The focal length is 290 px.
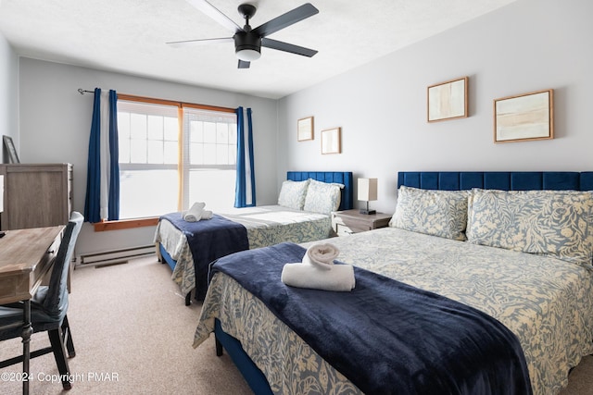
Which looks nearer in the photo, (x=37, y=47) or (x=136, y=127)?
(x=37, y=47)

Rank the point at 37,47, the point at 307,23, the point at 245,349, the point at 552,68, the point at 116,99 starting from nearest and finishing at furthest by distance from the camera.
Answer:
the point at 245,349 < the point at 552,68 < the point at 307,23 < the point at 37,47 < the point at 116,99

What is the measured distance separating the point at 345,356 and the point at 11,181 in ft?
11.9

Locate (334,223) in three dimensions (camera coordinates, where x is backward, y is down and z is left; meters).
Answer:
(-3.62, 0.32, -0.48)

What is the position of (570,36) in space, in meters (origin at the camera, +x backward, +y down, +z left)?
(-2.13, -1.18, -2.00)

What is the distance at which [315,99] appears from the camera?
4.64 m

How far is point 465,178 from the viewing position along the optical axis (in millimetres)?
2672

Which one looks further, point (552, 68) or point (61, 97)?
point (61, 97)

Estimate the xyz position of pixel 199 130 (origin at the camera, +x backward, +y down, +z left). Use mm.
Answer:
(-4762, -1089, 1581)

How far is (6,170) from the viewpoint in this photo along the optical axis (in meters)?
2.84

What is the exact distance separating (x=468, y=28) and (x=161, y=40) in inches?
119

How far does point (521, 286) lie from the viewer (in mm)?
1428

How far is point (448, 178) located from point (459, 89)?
2.80ft

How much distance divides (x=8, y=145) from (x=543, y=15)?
5024mm

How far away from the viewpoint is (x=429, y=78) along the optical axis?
3.05 m

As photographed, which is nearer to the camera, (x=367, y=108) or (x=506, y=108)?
(x=506, y=108)

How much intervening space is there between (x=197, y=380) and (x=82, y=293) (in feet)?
6.58

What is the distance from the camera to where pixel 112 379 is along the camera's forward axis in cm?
175

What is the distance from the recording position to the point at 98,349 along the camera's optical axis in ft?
6.71

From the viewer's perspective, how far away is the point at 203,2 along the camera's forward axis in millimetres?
1876

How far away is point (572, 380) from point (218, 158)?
4739 millimetres

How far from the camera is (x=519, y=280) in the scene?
149 centimetres

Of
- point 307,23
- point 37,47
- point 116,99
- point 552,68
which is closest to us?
point 552,68
